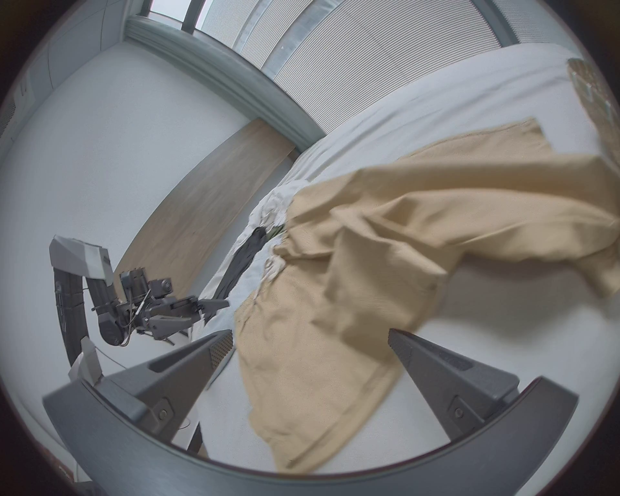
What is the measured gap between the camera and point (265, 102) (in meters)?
0.921

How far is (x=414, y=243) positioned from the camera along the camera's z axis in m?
0.095

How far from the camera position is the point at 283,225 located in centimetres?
43.6

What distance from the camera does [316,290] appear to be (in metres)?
0.207

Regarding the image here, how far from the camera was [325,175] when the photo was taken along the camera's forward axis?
461mm

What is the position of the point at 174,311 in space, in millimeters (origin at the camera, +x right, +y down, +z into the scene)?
(-227, 105, 222)

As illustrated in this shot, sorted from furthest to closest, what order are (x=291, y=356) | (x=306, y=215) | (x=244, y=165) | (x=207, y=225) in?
(x=244, y=165)
(x=207, y=225)
(x=306, y=215)
(x=291, y=356)

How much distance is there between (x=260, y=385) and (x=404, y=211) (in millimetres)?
251

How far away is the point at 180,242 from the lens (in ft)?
2.420

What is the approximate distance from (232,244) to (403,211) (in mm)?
947

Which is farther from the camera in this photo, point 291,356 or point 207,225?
point 207,225

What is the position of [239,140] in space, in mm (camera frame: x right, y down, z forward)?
(-479, -735, 975)

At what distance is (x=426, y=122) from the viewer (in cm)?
23.4

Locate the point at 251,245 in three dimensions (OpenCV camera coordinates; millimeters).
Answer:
(-172, -8, 480)

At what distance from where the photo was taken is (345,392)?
4.33 inches

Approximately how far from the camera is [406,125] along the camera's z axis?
0.932 ft

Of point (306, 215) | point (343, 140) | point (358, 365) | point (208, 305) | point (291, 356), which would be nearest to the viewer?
point (358, 365)

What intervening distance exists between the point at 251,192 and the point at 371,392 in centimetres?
108.6

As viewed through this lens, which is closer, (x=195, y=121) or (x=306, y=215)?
(x=306, y=215)

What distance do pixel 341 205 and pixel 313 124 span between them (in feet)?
3.874

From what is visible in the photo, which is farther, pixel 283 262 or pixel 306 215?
pixel 283 262

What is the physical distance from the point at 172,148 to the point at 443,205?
4.268ft

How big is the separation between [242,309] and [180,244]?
0.712 m
